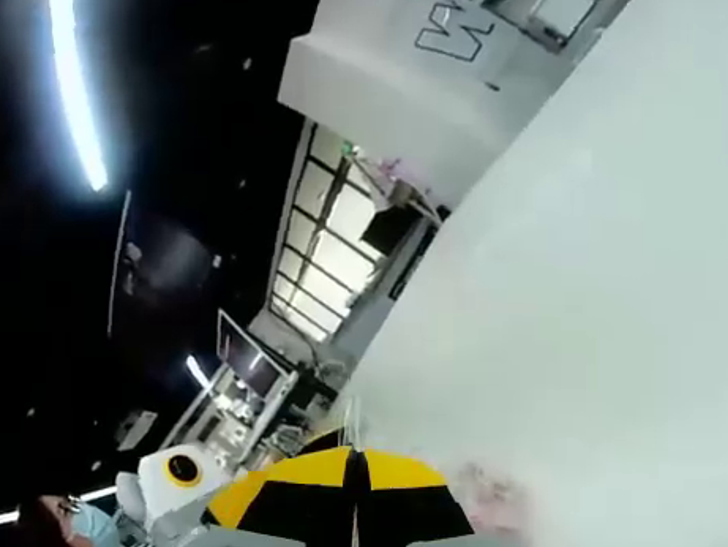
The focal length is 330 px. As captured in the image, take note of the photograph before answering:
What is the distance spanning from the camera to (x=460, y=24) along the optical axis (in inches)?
78.69

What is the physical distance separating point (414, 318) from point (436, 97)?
2396 mm

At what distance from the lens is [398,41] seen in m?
2.27

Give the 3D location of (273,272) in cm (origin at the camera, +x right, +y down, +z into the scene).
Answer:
(-154.7, -2.2, 560.4)

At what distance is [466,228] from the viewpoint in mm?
794

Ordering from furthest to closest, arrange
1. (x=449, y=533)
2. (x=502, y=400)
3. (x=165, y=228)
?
(x=165, y=228), (x=502, y=400), (x=449, y=533)

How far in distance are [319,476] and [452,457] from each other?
18.2 cm

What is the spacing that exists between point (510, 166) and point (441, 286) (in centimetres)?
36.7

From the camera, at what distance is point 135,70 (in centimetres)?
165.9

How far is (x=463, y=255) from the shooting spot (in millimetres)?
649

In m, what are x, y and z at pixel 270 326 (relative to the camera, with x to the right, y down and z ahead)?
(-1.687, 0.955, 5.829)

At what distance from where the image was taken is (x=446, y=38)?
6.977 ft

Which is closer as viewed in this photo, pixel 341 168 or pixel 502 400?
pixel 502 400

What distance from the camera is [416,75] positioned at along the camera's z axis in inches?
94.21

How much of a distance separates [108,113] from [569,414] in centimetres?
280.4

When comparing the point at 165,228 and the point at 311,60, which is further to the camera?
the point at 311,60

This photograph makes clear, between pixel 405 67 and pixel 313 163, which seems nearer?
pixel 405 67

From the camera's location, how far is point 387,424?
397mm

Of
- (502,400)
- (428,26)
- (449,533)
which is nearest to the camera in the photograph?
(449,533)

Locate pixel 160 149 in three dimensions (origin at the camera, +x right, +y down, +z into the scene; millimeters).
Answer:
(-1742, -1116, 2360)

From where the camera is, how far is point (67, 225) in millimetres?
1857

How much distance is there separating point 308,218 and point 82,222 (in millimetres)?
3089

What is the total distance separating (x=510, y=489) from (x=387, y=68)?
2.95 m
